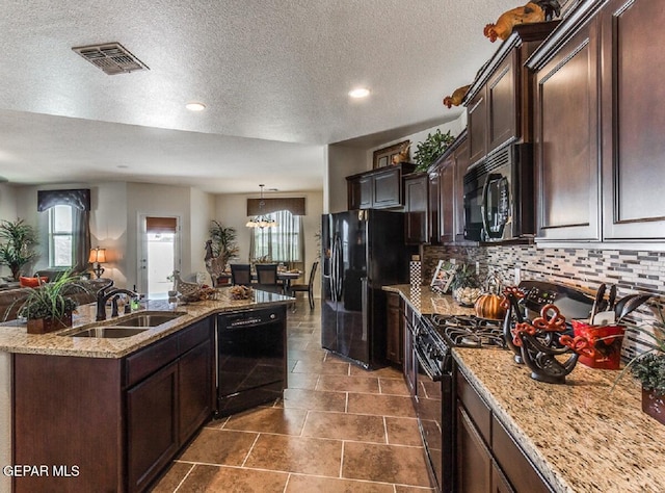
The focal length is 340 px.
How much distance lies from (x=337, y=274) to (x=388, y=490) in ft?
7.60

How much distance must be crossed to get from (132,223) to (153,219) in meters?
0.43

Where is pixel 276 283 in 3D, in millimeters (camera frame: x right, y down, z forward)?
(-1072, 711, 6633)

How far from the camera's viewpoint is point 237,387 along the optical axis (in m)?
2.75

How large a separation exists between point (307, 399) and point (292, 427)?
460 millimetres

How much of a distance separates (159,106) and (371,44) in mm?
2021

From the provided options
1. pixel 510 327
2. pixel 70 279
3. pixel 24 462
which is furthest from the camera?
pixel 70 279

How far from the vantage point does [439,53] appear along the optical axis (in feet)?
7.37

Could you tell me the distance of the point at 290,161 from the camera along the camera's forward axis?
5.60m

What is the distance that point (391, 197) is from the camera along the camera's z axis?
402 cm

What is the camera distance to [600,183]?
1069mm

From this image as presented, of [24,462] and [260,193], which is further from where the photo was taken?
[260,193]

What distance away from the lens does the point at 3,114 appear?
344cm

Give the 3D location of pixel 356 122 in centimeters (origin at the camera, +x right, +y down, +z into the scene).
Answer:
(25, -128, 356)

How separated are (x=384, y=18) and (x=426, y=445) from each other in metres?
2.54

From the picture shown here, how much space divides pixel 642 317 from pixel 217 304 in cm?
257

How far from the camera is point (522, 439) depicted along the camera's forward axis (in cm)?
91

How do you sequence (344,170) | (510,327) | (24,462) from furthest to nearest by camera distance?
(344,170), (24,462), (510,327)

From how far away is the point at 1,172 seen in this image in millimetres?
6266

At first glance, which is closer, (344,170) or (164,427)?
(164,427)

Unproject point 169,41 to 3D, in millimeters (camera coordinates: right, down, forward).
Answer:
(-973, -1228, 2059)

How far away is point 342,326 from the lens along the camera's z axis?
4.00 m

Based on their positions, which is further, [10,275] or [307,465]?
[10,275]
